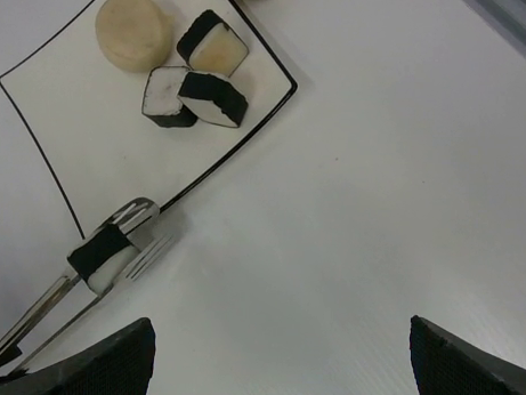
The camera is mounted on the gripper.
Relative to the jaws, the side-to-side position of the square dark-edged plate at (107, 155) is 152 millimeters to the left.
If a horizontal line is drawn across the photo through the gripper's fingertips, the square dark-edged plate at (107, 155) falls above it.
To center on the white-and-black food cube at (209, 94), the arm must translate left.
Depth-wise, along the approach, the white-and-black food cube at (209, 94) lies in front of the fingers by 215 millimeters.
